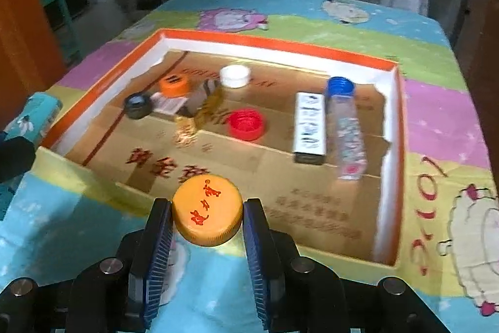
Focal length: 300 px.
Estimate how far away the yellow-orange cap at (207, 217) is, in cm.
12.3
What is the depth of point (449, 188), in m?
0.196
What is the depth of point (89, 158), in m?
0.272
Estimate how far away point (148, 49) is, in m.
0.374
